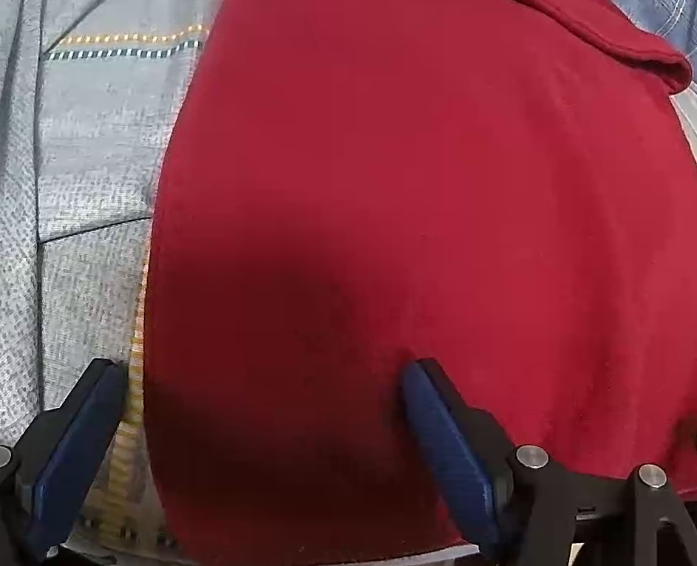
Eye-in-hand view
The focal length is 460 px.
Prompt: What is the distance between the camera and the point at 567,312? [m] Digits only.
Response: 0.164

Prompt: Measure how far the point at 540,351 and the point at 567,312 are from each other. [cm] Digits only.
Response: 2.4

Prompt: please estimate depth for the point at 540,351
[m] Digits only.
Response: 0.152

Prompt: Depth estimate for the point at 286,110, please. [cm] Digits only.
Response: 15.3

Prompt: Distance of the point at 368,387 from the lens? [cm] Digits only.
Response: 12.4

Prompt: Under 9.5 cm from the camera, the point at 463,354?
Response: No

